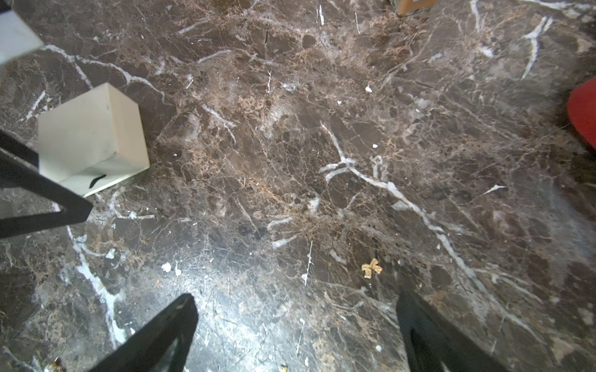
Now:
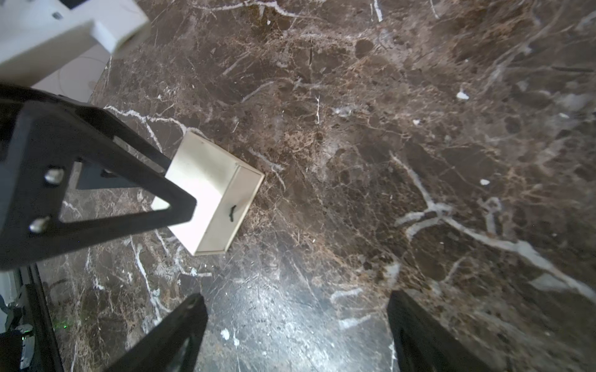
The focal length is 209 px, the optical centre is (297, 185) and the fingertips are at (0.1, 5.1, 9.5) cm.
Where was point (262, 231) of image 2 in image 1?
[211, 177]
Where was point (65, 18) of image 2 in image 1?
out of view
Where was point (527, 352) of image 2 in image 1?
[386, 246]
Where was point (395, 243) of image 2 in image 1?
[318, 184]
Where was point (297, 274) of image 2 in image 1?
[241, 210]
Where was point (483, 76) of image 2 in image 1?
[381, 79]
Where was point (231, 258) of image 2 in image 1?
[176, 200]
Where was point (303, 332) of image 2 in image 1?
[242, 254]
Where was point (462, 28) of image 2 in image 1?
[372, 45]
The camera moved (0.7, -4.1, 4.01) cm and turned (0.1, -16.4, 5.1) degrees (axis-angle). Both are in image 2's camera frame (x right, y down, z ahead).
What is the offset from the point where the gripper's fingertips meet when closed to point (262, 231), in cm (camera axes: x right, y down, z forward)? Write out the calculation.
Same point in image 1: (211, 177)
Lens distortion: small
With the camera's turn undone = (211, 177) rotated by (-0.1, 16.4, -5.1) degrees = (275, 183)
Parallax in y = 183 - 231 = -48 px
Pixels from centre = 183 - 185 = -2 px
Depth = (focal length * move down - pixels from centre * move ahead) / parallax = (209 * (-4.1) - (-2) * 4.01) / (-48) = (-856.9 - (-8.02)) / (-48) = -848.88 / (-48) = 17.7 cm
Right of the camera: about -2.9 cm
Down from the camera: about 3.7 cm
From the fingertips = (right, down, depth) - fingertips = (-2.9, 3.7, 17.7) - (0.1, 5.1, 9.5) = (-3.0, -1.4, 8.2) cm
If I closed now, would that point be between the fingertips? no
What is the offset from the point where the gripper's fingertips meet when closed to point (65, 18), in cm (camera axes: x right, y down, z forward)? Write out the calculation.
Same point in image 1: out of view, so can't triangulate
Depth: about 10.9 cm
Right of the camera: about -12.2 cm
Down from the camera: about -8.2 cm
From the fingertips = (right, down, depth) - fingertips = (-12.2, -8.2, 10.9) - (0.1, 5.1, 9.5) = (-12.3, -13.3, 1.4) cm
If I closed now, would that point be between the fingertips? no
